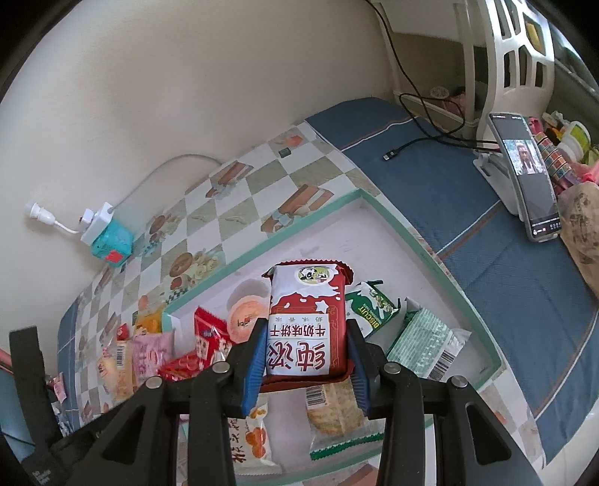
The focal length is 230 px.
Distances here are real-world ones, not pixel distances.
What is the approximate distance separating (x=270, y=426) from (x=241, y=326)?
4.04 inches

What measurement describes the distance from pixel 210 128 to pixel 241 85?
0.340 ft

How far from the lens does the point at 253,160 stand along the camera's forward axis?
0.388 m

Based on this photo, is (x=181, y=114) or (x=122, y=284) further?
(x=122, y=284)

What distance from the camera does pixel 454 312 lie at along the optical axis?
0.171m

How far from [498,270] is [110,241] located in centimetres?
63.6

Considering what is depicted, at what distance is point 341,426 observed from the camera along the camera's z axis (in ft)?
0.472

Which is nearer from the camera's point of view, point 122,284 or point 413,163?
point 413,163

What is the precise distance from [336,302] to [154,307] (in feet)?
1.048

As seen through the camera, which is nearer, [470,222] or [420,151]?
[470,222]

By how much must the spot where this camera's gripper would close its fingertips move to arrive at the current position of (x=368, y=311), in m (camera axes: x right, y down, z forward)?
(0.052, 0.002, 0.048)

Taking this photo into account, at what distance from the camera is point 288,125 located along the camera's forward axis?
0.423 meters

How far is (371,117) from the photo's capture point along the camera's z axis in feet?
1.166

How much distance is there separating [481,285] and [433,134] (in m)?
0.263

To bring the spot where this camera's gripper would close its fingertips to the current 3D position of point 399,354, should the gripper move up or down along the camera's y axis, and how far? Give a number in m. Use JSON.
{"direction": "down", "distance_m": 0.032}

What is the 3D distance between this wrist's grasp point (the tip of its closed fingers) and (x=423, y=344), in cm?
9.4

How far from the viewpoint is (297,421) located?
173 mm

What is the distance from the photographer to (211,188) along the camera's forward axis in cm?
39.3

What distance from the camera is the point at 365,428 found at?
140 mm

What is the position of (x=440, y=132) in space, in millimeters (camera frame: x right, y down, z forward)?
(227, -218, 287)

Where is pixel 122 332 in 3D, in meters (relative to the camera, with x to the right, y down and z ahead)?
(-0.308, 0.118, 0.291)

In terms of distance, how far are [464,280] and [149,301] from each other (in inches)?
16.99

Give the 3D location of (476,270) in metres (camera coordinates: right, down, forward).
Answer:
(0.174, 0.007, 0.184)

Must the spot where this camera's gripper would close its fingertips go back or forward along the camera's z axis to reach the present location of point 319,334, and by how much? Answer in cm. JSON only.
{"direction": "back", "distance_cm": 3.0}

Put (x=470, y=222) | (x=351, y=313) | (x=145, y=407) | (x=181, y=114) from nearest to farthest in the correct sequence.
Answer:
(x=145, y=407), (x=351, y=313), (x=470, y=222), (x=181, y=114)

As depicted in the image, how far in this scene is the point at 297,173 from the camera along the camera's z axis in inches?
13.01

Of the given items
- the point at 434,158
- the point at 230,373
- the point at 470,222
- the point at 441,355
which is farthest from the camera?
the point at 434,158
